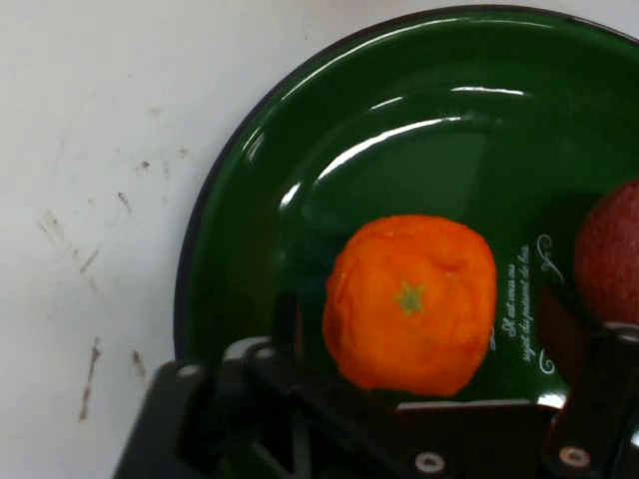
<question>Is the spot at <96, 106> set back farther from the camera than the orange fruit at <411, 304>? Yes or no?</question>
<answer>Yes.</answer>
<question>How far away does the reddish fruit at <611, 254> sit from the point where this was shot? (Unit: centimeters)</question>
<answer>19.4</answer>
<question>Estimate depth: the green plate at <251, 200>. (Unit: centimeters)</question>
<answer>22.4</answer>
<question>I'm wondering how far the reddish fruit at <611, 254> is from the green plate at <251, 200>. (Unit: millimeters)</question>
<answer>124</answer>
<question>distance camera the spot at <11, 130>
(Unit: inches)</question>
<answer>10.2</answer>
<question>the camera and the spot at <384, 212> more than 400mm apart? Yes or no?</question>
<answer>No.</answer>
